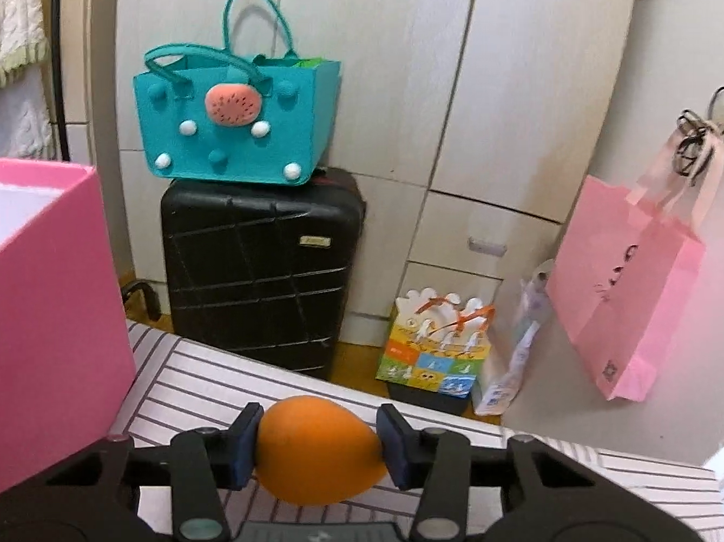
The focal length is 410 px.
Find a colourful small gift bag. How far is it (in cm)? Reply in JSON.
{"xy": [436, 352], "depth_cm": 92.6}
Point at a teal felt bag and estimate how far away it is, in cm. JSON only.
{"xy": [236, 125], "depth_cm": 55.7}
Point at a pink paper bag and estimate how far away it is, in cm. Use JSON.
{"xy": [631, 298], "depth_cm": 44.6}
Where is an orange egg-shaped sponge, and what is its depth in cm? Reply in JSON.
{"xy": [317, 457], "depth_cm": 12.9}
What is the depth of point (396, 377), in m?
1.01
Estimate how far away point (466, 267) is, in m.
0.93
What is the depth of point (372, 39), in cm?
61.3
